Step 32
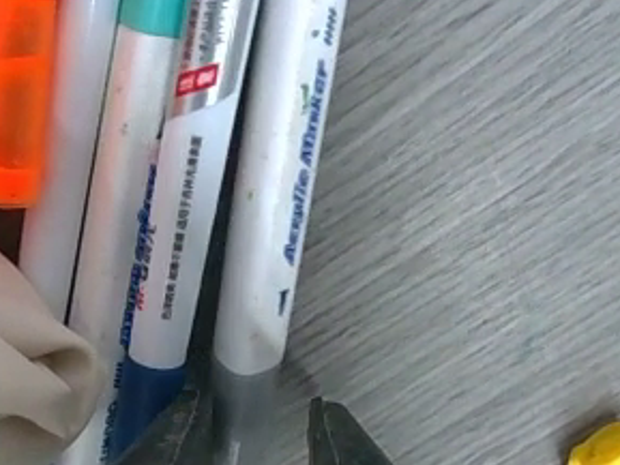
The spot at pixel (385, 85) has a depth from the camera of 139 millimetres.
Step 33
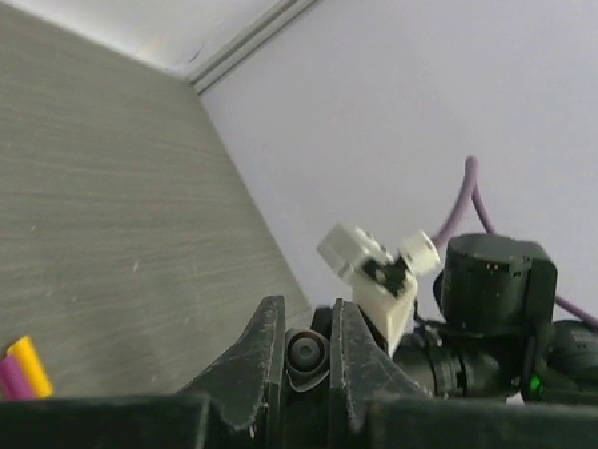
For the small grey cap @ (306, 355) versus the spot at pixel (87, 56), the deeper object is the spot at pixel (87, 56).
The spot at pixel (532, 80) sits 714 millimetres from the camera.
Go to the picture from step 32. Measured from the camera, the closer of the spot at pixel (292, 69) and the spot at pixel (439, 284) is the spot at pixel (292, 69).
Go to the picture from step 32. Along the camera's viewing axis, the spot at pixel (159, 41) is 126 millimetres out.
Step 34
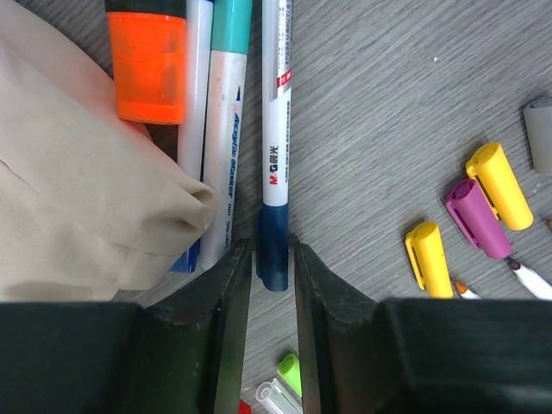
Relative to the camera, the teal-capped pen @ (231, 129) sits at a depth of 122 millimetres.
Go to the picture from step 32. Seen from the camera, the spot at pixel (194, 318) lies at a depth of 139 millimetres.
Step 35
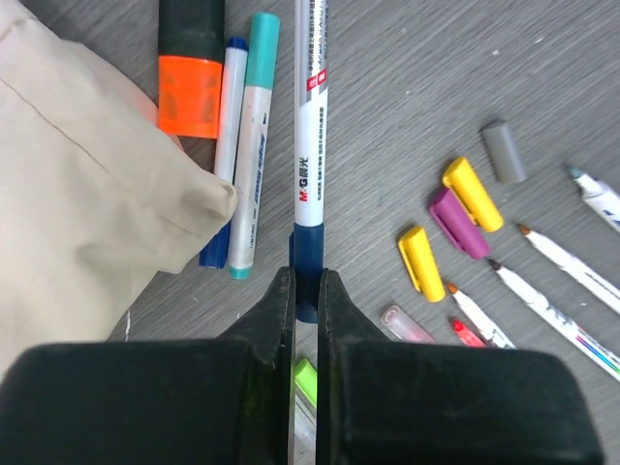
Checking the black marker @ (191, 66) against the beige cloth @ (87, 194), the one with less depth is the beige cloth.
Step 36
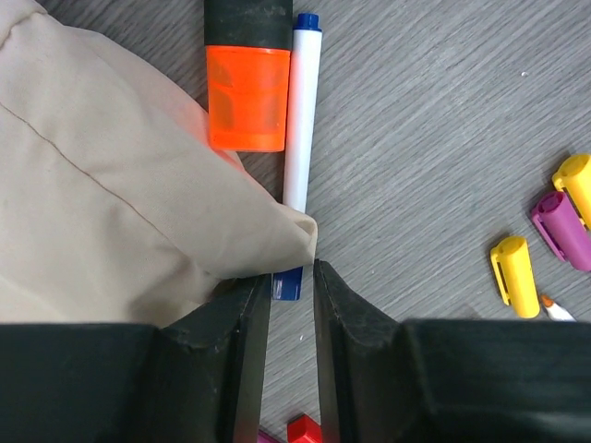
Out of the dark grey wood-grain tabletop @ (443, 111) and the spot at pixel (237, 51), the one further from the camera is the dark grey wood-grain tabletop @ (443, 111).
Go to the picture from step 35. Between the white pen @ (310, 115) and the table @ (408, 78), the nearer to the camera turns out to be the white pen.
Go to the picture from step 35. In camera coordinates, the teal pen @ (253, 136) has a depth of 173 millimetres.
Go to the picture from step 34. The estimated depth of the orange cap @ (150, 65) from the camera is 106 millimetres.
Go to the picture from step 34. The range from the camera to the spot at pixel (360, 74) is 126 millimetres.
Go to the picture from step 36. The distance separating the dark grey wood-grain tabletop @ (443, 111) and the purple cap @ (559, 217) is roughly 66 millimetres.
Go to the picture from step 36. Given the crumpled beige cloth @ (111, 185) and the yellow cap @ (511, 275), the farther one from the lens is the yellow cap.
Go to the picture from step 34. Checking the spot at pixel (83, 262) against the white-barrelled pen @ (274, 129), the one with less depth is the spot at pixel (83, 262).
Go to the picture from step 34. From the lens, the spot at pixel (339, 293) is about 87 millimetres away.
